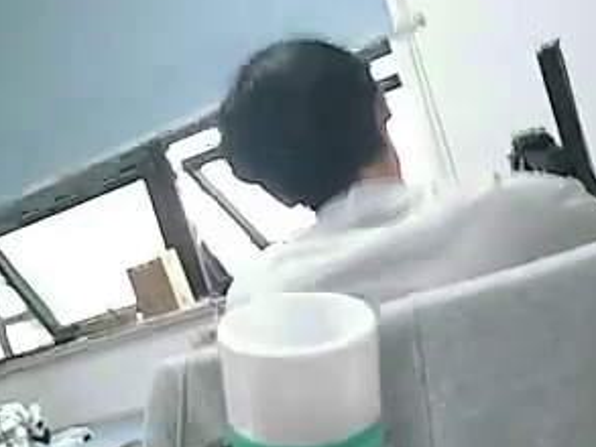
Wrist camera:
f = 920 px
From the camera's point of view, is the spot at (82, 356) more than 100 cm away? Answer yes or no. yes
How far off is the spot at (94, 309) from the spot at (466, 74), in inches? 55.3
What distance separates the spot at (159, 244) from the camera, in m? 2.760
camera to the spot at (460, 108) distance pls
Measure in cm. 217.7
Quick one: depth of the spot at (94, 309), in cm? 290.5
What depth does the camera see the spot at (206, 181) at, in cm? 261.0
